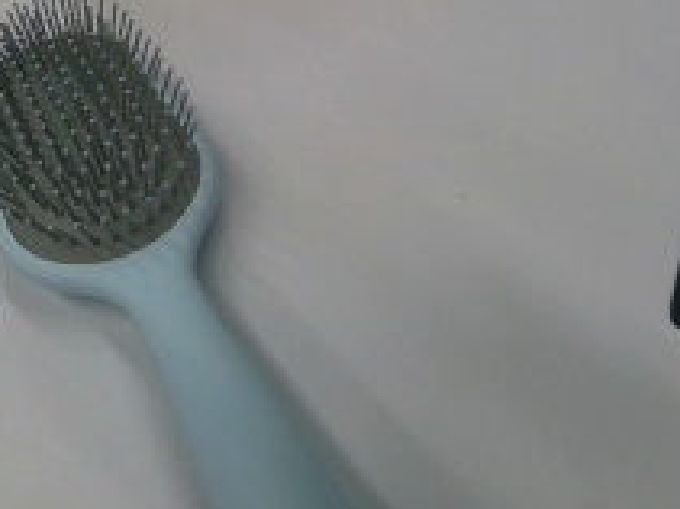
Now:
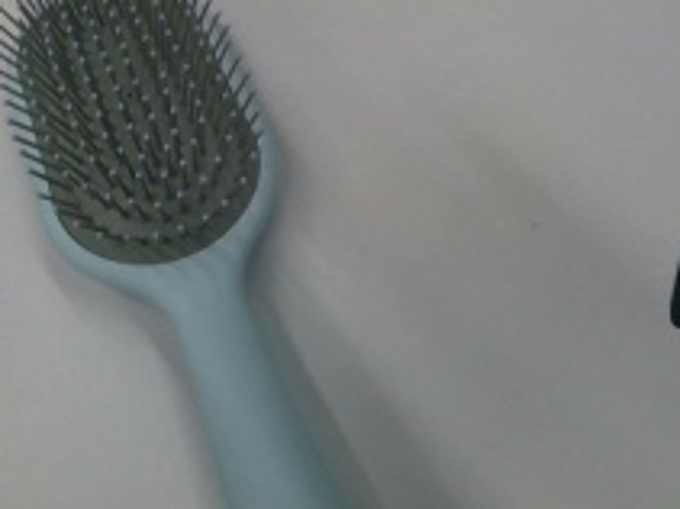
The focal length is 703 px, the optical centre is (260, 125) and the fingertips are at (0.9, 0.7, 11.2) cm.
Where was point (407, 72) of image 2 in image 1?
[334, 86]
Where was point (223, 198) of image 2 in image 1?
[168, 193]
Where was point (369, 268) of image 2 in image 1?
[317, 251]
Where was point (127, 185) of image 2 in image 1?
[75, 192]
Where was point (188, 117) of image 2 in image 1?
[130, 131]
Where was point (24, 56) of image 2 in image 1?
out of view
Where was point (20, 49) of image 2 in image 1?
out of view
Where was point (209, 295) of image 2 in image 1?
[162, 282]
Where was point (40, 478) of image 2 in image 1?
[9, 488]
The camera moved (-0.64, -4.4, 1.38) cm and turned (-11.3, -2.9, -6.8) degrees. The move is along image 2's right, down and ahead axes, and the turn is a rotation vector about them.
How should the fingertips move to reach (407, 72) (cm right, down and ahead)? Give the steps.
Same point in image 1: (334, 86)
Lens distortion: small
Corrected for the turn = (334, 86) rotated by (11.3, 2.9, 6.8) degrees = (386, -45)
Shift in y = -45 − 72 = -117 px
Pixels from centre = -45 − 125 = -170 px
Depth = (focal length × move down − pixels from centre × move ahead) / shift = (703 × (-4.4) − (-170) × 1.38) / (-117) = (-3093.2 − (-234.6)) / (-117) = -2858.6 / (-117) = 24.4 cm
Right of the camera = (x − centre x) × depth / focal length = (407 − 260) × 24.4 / 703 = 5.1 cm
Down from the camera = (y − centre y) × depth / focal length = (72 − 125) × 24.4 / 703 = -1.8 cm
Offset = (right, down, depth) − fingertips = (5.1, -1.8, 24.4) − (0.9, 0.7, 11.2) = (4.2, -2.5, 13.2) cm
If I closed now, would that point be between the fingertips? no
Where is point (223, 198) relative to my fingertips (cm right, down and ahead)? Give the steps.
Same point in image 1: (168, 193)
Lens distortion: small
Corrected for the turn = (168, 193) rotated by (11.3, 2.9, 6.8) degrees = (205, 45)
Shift in y = 45 − 198 = -153 px
Pixels from centre = 45 − 125 = -80 px
Depth = (focal length × move down − pixels from centre × move ahead) / shift = (703 × (-4.4) − (-80) × 1.38) / (-153) = (-3093.2 − (-110.4)) / (-153) = -2982.8 / (-153) = 19.5 cm
Right of the camera = (x − centre x) × depth / focal length = (223 − 260) × 19.5 / 703 = -1.0 cm
Down from the camera = (y − centre y) × depth / focal length = (198 − 125) × 19.5 / 703 = 2.0 cm
Offset = (right, down, depth) − fingertips = (-1.0, 2.0, 19.5) − (0.9, 0.7, 11.2) = (-1.9, 1.3, 8.3) cm
If I closed now, would that point be between the fingertips? no
